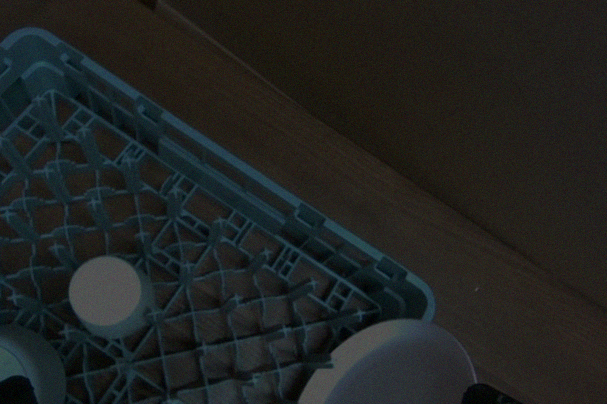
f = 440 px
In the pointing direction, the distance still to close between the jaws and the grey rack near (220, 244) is 375 millimetres.
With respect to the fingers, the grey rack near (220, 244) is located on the left.
